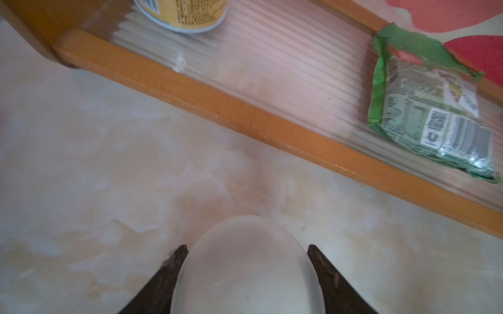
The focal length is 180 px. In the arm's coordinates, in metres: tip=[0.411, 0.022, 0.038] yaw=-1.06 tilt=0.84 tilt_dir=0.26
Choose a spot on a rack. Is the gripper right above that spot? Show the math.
Rack: pixel (245, 116)
Going straight down, the gripper lands at: (238, 246)
Offset right in the picture ~ -0.001 m
Offset up in the picture ~ 0.080 m
Picture right, in the arm's axes = (cos(yaw), sin(yaw)) = (cos(-1.06), sin(-1.06)) = (0.489, -0.872)
Picture up, in the arm's axes = (-sin(yaw), cos(yaw)) = (0.872, 0.489)
Move = offset right * picture right + offset up * picture up = -0.001 * (0.489, -0.872) + 0.080 * (0.872, 0.489) = (0.069, 0.040) m
New position = tip + move = (0.411, 0.022) + (0.069, 0.040) = (0.480, 0.062) m
Distance to move = sqrt(0.069**2 + 0.040**2) = 0.080 m
Lined up (within 0.02 m)? 0.080 >= 0.02, so no
